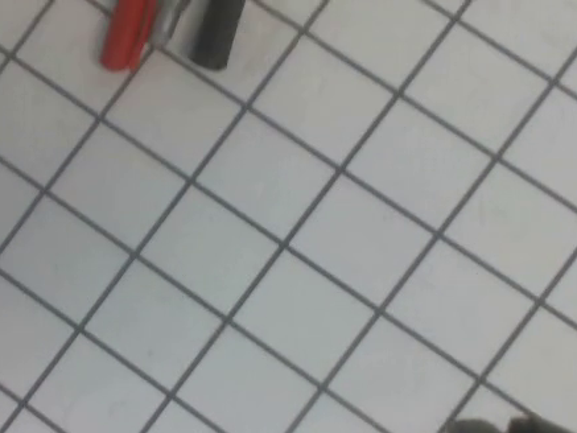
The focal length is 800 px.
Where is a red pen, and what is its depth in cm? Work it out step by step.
Location: (127, 33)
Endpoints: (108, 28), (147, 40)
Apparent size = √((147 - 108)² + (40 - 28)²) = 41 px
Real size ≈ 1.8 cm
Depth = focal length × real size / apparent size = 800 × 1.8 / 41 = 35.1 cm
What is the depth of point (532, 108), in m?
0.340
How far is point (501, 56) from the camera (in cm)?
34.3
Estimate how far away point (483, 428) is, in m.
0.111
